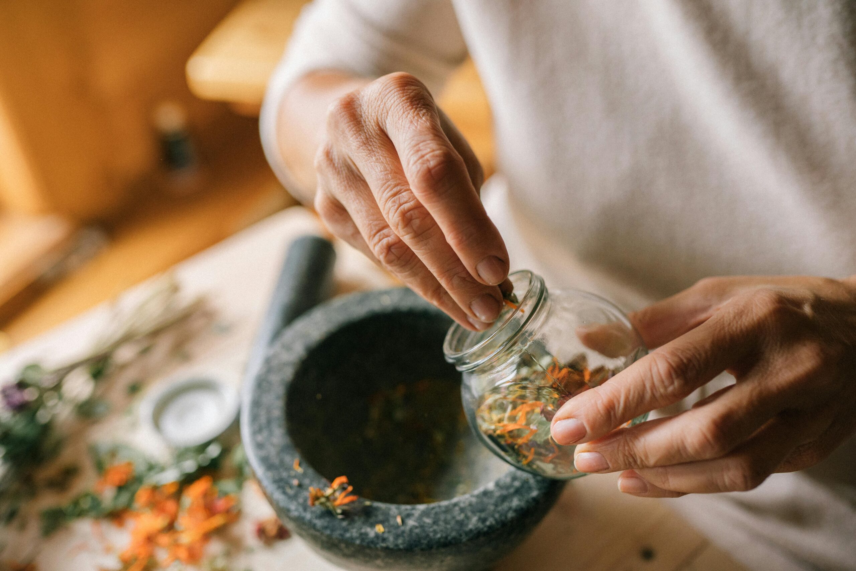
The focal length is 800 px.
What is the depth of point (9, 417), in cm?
45.7
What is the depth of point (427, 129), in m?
0.304
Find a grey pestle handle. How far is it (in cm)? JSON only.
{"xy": [294, 294], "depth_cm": 48.7}
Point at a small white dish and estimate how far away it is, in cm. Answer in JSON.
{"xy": [191, 410], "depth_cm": 47.8}
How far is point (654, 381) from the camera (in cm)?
28.5
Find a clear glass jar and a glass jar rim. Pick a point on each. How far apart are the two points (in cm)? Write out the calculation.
Clear glass jar: pixel (537, 369), depth ≈ 32.6 cm
Glass jar rim: pixel (489, 337), depth ≈ 32.4 cm
Offset across the image ≈ 2.4 cm
Depth offset = 32.6 − 32.4 = 0.2 cm
Straight-line distance = √(offset across the image² + depth offset²) = √(2.4² + 0.2²) = 2.4 cm
